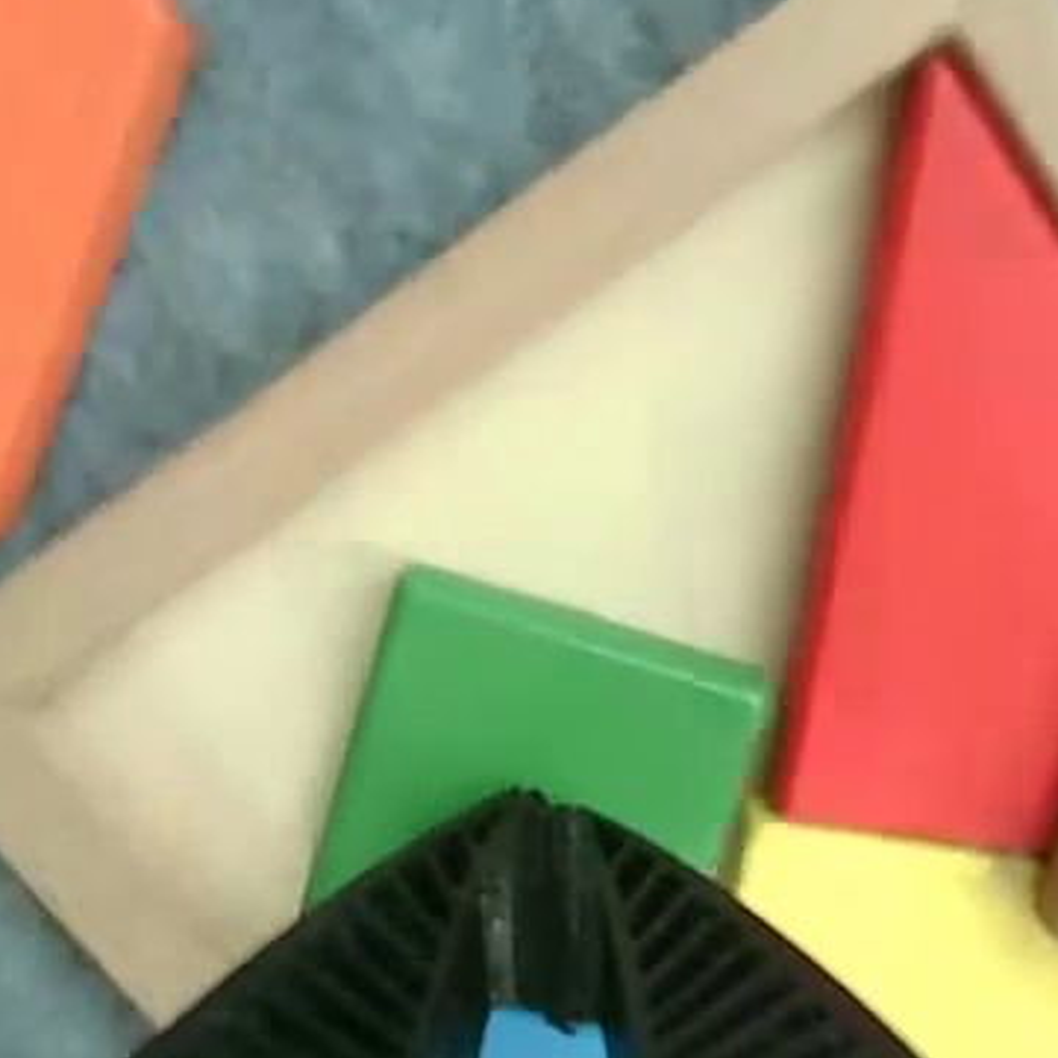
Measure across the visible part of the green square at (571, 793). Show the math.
Physical size ≈ 3.5 cm
Endpoints: (350, 730), (729, 838)
Size in pixels = √((729 - 350)² + (838 - 730)²) = 394 px
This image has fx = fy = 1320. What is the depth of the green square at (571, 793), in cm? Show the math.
Distance = focal length · physical size / size in pixels = 1320 · 3.5 / 394 = 11.7 cm
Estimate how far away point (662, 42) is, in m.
0.11
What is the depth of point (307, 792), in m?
0.12
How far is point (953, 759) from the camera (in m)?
0.12
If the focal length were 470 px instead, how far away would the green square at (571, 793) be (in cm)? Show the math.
Distance = focal length · physical size / size in pixels = 470 · 3.5 / 394 = 4.2 cm
